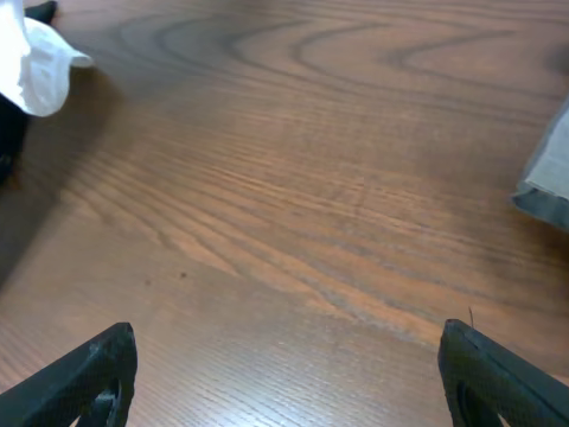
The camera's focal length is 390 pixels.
Q1. What distance separates pixel 377,144 from the camera? Answer in a sentence.
A1. The camera is 34.1cm from pixel 377,144.

Q2. Can you tell how far pixel 305,217 is from the camera? Answer in a sentence.
A2. The depth is 33.7cm.

Q3. Estimate the camera's range to pixel 190,39. Tell me briefly.
A3. About 47.6cm from the camera.

Q4. How far from the camera would you say pixel 526,26 is? Tell me briefly.
A4. Close to 33.6cm.

Q5. What is the distance between the camera and pixel 113,237? Tell me briefly.
A5. 39.9cm from the camera.

Q6. Pixel 416,356 nearer to the lens than pixel 467,136? (Y/N)
A6. Y

Q7. Estimate how far pixel 467,136 lies from pixel 190,39 in the physical scene. Tell me briefly.
A7. Best guess: 34.8cm.

